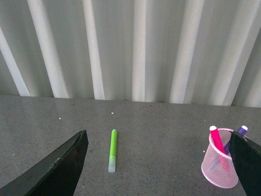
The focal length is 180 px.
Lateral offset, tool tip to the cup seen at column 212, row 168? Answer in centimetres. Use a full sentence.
For the fingers to line up with the cup seen at column 212, row 168, the hand should shift 14.7 cm to the right.
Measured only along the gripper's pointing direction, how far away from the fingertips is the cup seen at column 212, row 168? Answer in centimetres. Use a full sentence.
The gripper's remaining advance to be level with the cup seen at column 212, row 168 is 17.7 cm.
